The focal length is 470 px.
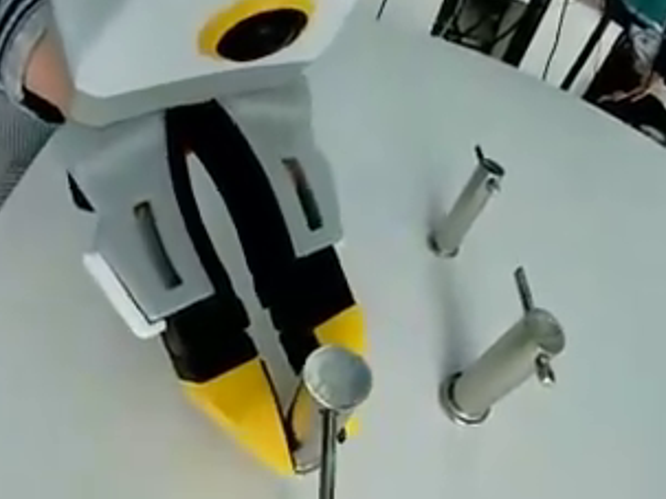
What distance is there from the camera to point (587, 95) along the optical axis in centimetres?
196.8

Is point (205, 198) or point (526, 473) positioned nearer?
point (526, 473)

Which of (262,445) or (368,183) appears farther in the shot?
(368,183)

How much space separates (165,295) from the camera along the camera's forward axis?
0.123 meters

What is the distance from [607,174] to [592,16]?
1692 mm

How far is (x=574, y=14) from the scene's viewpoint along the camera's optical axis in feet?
5.233

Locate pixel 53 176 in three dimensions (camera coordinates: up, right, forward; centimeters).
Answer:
(4.9, -15.7, 23.1)

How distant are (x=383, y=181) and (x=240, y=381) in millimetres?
190

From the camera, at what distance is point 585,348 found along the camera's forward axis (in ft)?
0.808

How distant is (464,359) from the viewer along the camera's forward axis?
0.712 feet

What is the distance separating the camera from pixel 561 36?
5.507 ft

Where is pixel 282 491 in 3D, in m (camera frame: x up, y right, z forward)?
(-0.089, -0.018, 0.155)

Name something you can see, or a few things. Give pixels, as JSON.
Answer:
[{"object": "cotter pin", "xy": [326, 473]}]

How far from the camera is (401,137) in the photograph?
333 mm

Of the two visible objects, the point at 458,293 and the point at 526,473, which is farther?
the point at 458,293

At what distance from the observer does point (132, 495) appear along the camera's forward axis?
138 mm

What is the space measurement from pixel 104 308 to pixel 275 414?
0.101m

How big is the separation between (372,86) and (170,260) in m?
0.300
